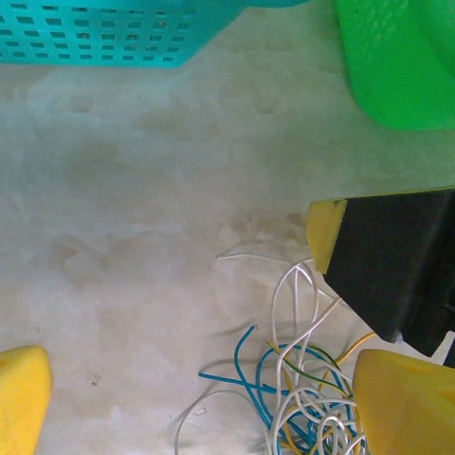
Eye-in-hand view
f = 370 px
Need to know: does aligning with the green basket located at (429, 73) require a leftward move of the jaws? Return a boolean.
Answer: false
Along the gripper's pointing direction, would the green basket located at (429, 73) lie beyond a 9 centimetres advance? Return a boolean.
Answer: true
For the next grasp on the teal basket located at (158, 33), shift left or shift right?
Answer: left
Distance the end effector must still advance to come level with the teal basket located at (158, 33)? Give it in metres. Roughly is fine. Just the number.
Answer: 0.12
